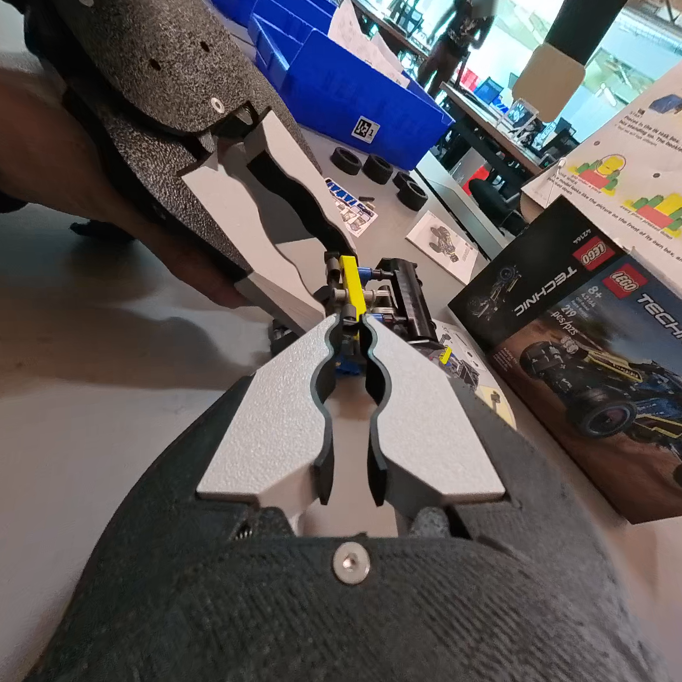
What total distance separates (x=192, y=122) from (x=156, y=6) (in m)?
0.039

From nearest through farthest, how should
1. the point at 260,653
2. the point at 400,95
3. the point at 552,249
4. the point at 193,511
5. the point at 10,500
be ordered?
the point at 260,653, the point at 193,511, the point at 10,500, the point at 552,249, the point at 400,95

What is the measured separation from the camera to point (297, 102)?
43.6cm

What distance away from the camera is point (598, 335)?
24.9 cm

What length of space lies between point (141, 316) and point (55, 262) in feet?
0.163

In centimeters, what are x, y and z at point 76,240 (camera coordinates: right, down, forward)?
(-14.9, -5.7, 18.2)

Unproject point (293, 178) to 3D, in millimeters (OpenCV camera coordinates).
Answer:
(-24, -82, 161)

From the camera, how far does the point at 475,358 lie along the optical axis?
0.969ft

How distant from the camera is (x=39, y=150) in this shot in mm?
118

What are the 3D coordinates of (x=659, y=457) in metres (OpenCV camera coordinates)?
(0.253, 0.092, 0.239)

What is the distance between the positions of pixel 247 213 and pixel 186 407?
9.6 cm

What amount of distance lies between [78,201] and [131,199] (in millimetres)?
38

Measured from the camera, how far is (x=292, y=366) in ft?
0.324

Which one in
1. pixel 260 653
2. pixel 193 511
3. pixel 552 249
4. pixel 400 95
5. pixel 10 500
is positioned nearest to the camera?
pixel 260 653

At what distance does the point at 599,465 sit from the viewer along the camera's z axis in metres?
0.270

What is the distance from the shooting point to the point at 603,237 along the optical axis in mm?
235

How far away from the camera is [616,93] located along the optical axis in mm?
4539

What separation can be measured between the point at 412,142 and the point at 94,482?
2.022 ft

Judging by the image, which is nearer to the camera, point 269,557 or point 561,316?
point 269,557

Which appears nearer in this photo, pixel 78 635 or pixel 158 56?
pixel 78 635

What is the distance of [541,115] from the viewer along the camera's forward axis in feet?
5.243

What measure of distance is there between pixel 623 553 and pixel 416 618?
1.059 feet

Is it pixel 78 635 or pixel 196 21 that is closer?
pixel 78 635
